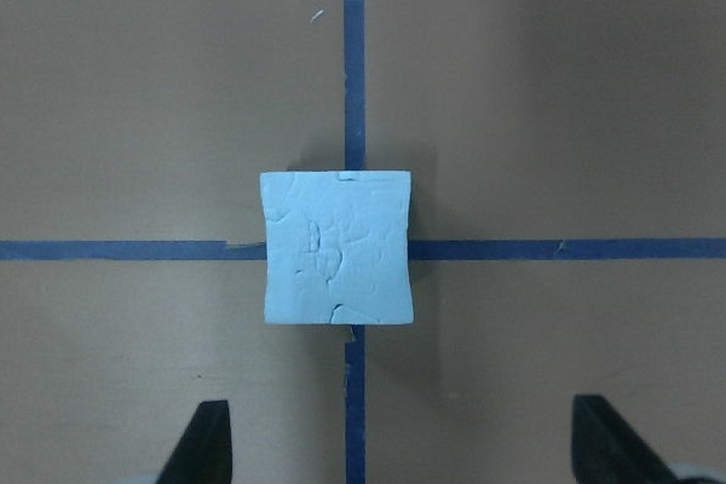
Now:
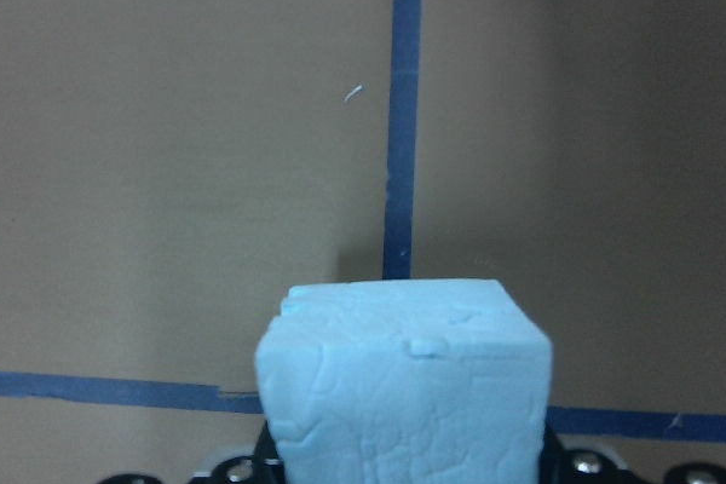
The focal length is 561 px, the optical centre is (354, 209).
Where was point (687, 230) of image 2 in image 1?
[561, 106]
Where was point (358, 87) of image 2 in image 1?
[321, 11]
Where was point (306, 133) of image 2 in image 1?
[284, 47]
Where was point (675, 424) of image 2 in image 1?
[561, 247]
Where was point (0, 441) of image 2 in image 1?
[56, 295]
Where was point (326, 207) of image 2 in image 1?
[300, 101]
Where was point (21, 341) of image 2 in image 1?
[70, 216]
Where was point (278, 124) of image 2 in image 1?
[263, 40]
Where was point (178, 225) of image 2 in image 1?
[190, 120]
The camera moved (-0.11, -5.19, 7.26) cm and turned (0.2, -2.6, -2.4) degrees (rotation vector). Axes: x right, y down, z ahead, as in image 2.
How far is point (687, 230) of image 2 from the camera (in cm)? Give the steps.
In image 1: (561, 106)
Lens distortion: small
With the camera's turn undone = (561, 106) rotated by (-0.2, 2.6, 2.4) degrees = (594, 116)
Parallax in y = 116 - 230 = -114 px
Pixels from centre = 116 - 209 = -93 px
Depth = (focal length * move down - pixels from centre * move ahead) / parallax = (561 * (-5.19) - (-93) * 7.26) / (-114) = (-2911.59 - (-675.18)) / (-114) = -2236.41 / (-114) = 19.6 cm
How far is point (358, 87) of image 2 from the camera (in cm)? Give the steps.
In image 1: (321, 11)
Lens distortion: small
With the camera's turn undone = (321, 11) rotated by (-0.2, 2.6, 2.4) degrees = (355, 13)
Parallax in y = 13 - 87 = -74 px
Pixels from centre = 13 - 209 = -196 px
Depth = (focal length * move down - pixels from centre * move ahead) / parallax = (561 * (-5.19) - (-196) * 7.26) / (-74) = (-2911.59 - (-1422.96)) / (-74) = -1488.63 / (-74) = 20.1 cm
